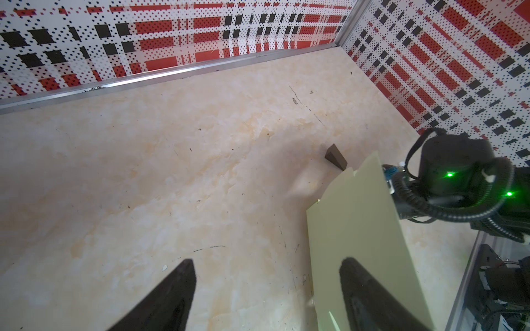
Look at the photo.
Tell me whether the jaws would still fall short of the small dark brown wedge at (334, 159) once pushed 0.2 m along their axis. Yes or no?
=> Yes.
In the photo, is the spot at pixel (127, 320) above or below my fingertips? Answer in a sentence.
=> In the photo, the spot at pixel (127, 320) is below the fingertips.
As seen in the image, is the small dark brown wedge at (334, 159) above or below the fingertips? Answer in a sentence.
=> The small dark brown wedge at (334, 159) appears above the fingertips in the image.
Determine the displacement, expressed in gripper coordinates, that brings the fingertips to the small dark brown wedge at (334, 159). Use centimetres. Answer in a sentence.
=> In the end effector's frame, the offset from the fingertips to the small dark brown wedge at (334, 159) is 16.1 cm right, 10.2 cm down and 33.7 cm forward.
